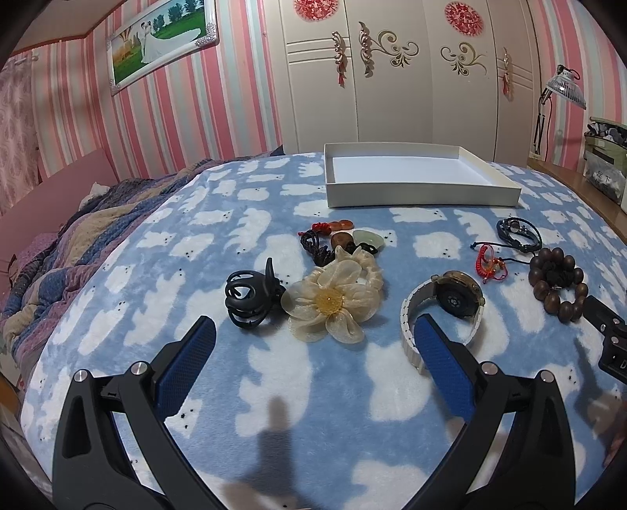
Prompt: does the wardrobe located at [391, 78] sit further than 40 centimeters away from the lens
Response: yes

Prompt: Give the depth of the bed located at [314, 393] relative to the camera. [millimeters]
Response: 136 millimeters

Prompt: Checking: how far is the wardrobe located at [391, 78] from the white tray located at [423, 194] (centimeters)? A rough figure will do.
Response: 100 centimeters

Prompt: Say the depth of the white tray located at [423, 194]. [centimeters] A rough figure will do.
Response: 30 centimeters

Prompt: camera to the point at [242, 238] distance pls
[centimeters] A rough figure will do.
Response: 29 centimeters

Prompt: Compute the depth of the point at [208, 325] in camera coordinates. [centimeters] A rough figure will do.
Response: 10 centimeters

